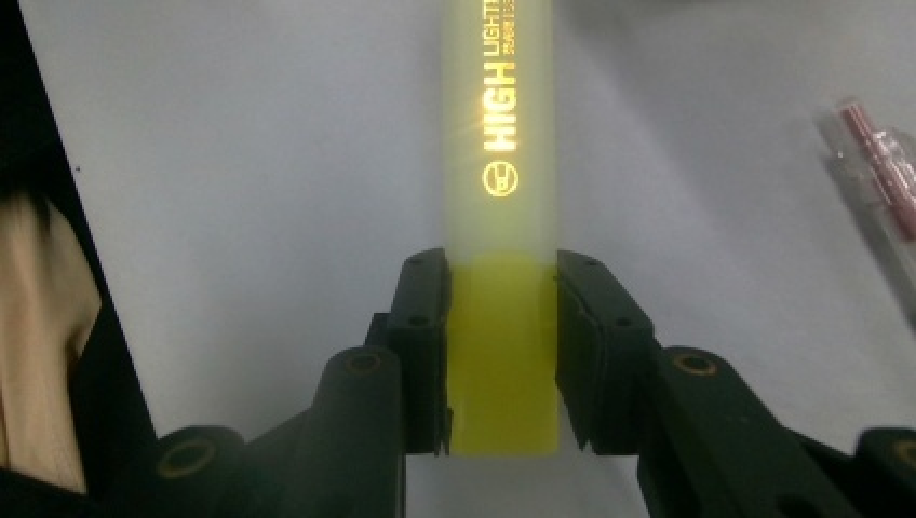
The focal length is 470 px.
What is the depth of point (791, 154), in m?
0.124
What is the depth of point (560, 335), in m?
0.081
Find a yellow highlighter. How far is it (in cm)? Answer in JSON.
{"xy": [497, 42], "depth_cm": 8.2}
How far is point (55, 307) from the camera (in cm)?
21.9
